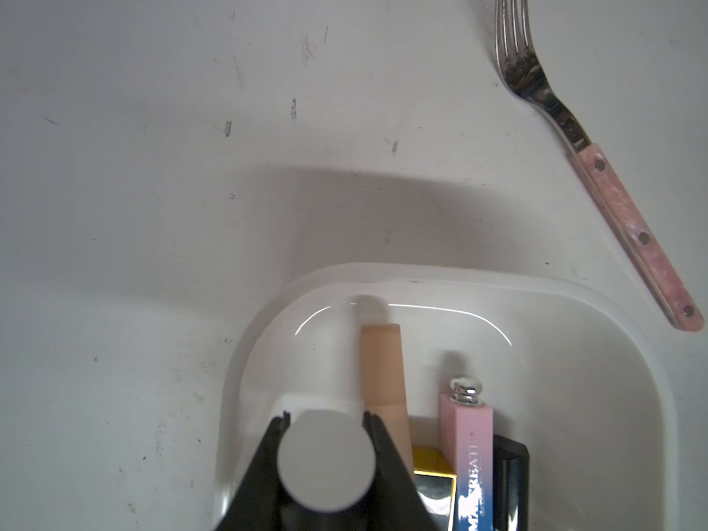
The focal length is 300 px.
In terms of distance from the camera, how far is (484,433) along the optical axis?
0.512 ft

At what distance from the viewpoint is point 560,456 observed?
0.158 m

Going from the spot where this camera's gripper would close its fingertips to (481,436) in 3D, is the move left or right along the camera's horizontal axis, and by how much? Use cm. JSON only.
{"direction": "right", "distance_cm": 7.1}

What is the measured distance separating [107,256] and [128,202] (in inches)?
1.25

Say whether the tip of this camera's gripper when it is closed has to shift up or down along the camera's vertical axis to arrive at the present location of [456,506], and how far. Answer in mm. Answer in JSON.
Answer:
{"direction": "down", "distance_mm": 61}

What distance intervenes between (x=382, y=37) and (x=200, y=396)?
0.731 feet

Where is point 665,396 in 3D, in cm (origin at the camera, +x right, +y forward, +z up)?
(10.9, 11.7, -4.3)

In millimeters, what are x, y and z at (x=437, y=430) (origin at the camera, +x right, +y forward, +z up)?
(46, 173, -86)

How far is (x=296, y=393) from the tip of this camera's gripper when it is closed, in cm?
7.3

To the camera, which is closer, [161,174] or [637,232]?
[161,174]

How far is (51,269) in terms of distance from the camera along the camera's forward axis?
0.503ft

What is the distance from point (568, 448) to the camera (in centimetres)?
15.4

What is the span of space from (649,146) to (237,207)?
0.249 meters

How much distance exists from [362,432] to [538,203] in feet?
0.560

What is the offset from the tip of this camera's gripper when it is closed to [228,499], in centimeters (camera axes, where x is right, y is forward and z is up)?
(-4.6, 3.2, -4.7)

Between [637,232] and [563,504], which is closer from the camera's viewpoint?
[563,504]

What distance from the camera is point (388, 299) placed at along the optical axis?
0.560 ft

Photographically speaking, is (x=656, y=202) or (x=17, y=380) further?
(x=656, y=202)

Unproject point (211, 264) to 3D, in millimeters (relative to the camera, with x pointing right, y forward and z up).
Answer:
(-82, 163, 0)

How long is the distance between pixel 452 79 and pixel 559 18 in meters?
0.077

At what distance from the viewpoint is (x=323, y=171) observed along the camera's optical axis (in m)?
0.173

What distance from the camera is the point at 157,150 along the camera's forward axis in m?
0.162

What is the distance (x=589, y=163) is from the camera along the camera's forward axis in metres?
0.180

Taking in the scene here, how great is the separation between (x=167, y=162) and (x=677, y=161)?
0.996 feet

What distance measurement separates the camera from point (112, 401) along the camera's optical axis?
0.155m
